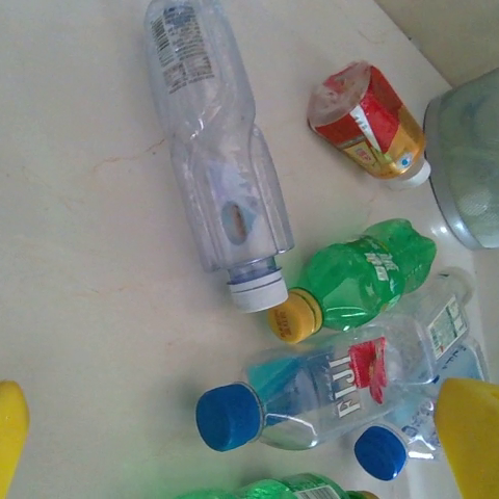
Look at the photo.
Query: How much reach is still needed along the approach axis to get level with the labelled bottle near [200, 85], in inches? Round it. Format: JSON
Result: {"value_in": 6}
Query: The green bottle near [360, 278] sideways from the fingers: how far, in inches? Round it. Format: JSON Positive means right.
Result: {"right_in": 3}
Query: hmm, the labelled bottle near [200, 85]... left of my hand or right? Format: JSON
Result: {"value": "left"}
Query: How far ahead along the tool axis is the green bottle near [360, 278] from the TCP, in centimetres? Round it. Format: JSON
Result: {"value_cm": 16}
